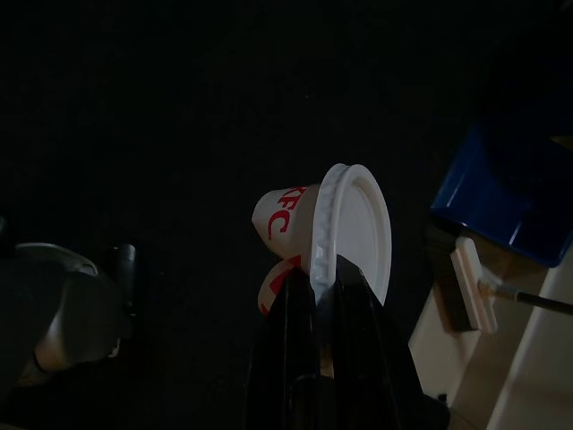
Q: Please compare the spot at [438, 195] and the spot at [382, 254] and say which is nearer to the camera.
A: spot at [382, 254]
Q: Please compare the spot at [370, 70] and the spot at [383, 250] and say which is nearer to the camera.
A: spot at [383, 250]
Q: Please determine how far apart the spot at [184, 144] and the spot at [532, 374] are. Give it in centimetres.
A: 65.0
Q: depth of the spot at [218, 165]
Give it in centimetres.
A: 64.0
Q: Does the spot at [532, 374] fall at a range of less than 24 cm from the camera? (Y/N)
A: N
Q: what is distance of the spot at [184, 144] to the camera
Give it in centimetres.
A: 63.4
Q: Distance of the spot at [383, 250] relative to the spot at [438, 195] (centimetres)?
A: 54.4
